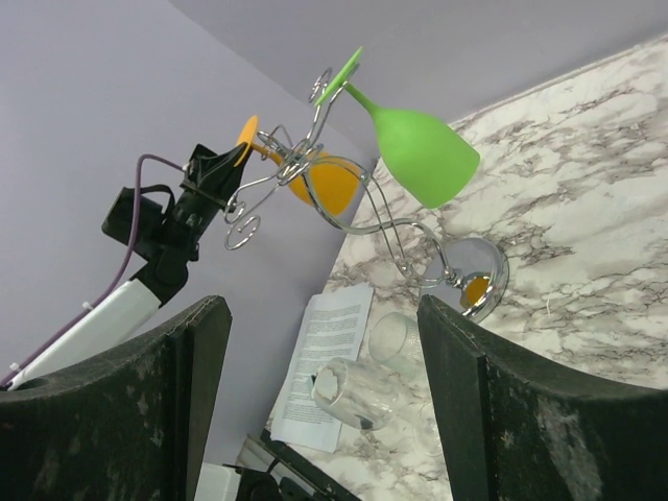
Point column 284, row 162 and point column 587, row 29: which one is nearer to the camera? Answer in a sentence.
The nearer to the camera, of point column 284, row 162 and point column 587, row 29, is point column 284, row 162.
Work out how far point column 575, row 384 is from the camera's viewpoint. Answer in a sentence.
From the lens, point column 575, row 384 is about 6.7 cm away.
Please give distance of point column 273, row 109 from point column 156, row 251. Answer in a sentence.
The actual distance between point column 273, row 109 and point column 156, row 251 is close to 53.6 cm.
